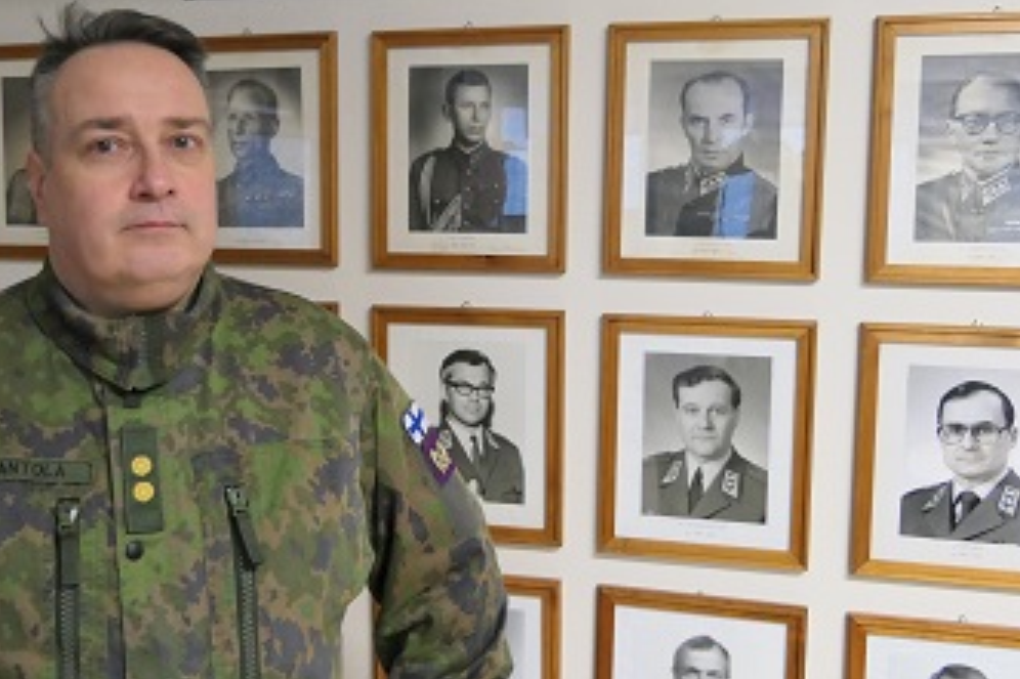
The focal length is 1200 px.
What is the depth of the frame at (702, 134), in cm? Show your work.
Endpoints: (715, 19), (715, 280)
Real size: about 34.6 cm
Apparent size = 280 - 19 = 261 px
Distance = focal length * real size / apparent size = 1200 * 34.6 / 261 = 159.1 cm
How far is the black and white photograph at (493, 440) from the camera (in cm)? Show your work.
Endpoints: (501, 308), (502, 545)
Real size: about 34.0 cm
Apparent size = sqrt((502 - 501)^2 + (545 - 308)^2) = 237 px
Distance = focal length * real size / apparent size = 1200 * 34.0 / 237 = 172.2 cm
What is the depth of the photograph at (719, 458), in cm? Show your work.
Endpoints: (706, 316), (706, 566)
Real size: about 34.1 cm
Apparent size = 566 - 316 = 250 px
Distance = focal length * real size / apparent size = 1200 * 34.1 / 250 = 163.7 cm
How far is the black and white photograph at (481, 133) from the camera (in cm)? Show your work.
Endpoints: (468, 27), (468, 273)
Real size: about 34.4 cm
Apparent size = 273 - 27 = 246 px
Distance = focal length * real size / apparent size = 1200 * 34.4 / 246 = 167.8 cm
